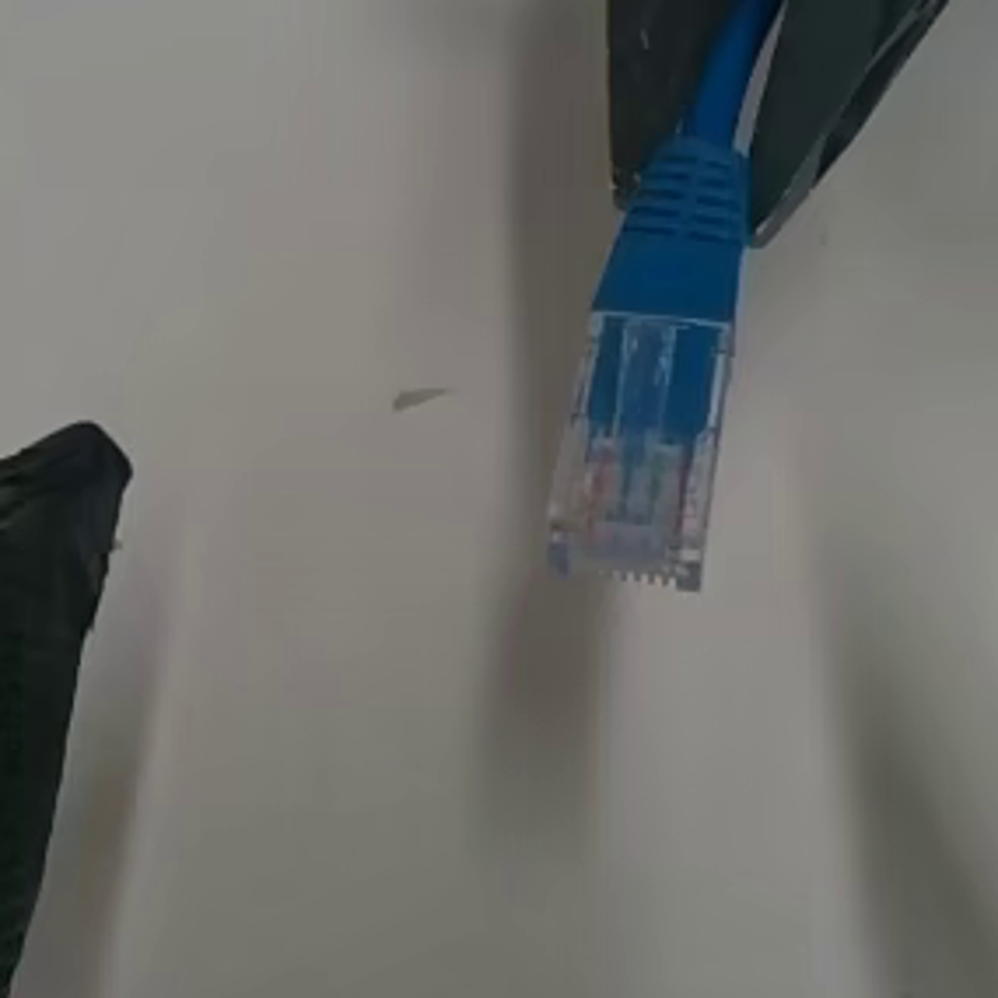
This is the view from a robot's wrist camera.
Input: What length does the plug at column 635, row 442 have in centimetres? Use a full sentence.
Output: From one end to the other, the plug at column 635, row 442 is roughly 3.7cm.
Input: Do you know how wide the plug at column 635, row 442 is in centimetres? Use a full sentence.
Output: To fit around the plug at column 635, row 442, the fingers should spread 1.1cm.
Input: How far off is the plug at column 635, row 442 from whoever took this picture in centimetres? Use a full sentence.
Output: Measured from the camera, the plug at column 635, row 442 is 10.8cm away.
